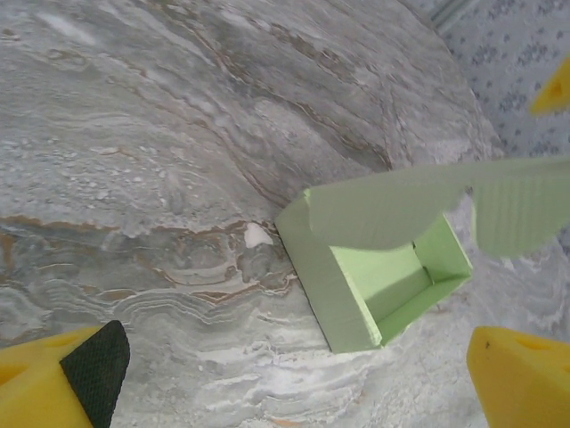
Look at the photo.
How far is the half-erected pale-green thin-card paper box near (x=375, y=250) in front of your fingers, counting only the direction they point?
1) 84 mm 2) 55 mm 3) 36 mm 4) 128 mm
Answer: 1) 84 mm
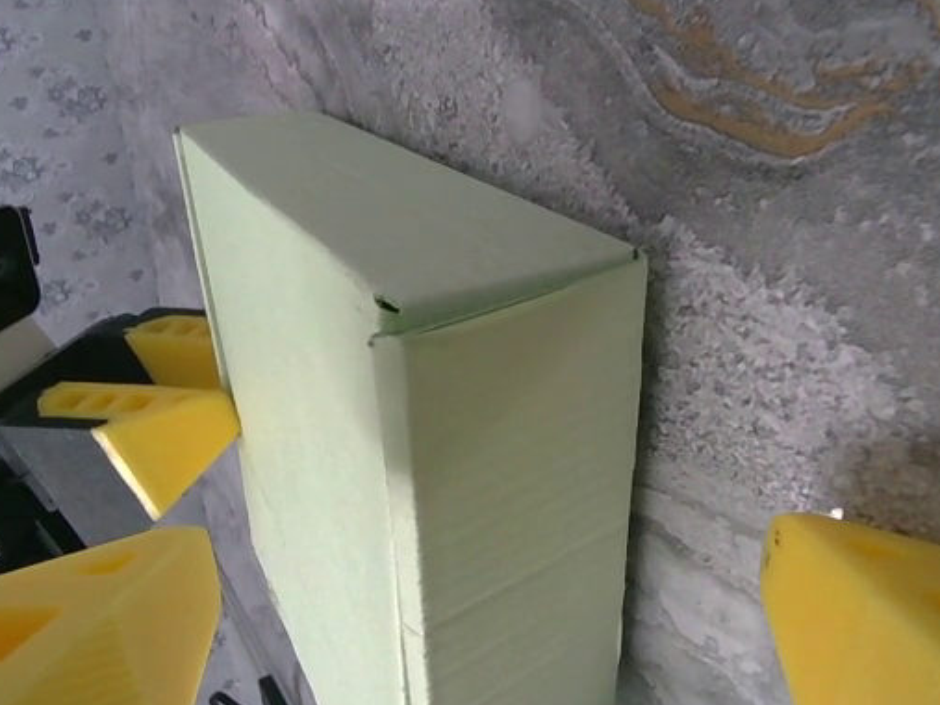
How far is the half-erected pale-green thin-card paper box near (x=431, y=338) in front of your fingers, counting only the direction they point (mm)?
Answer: 7 mm.
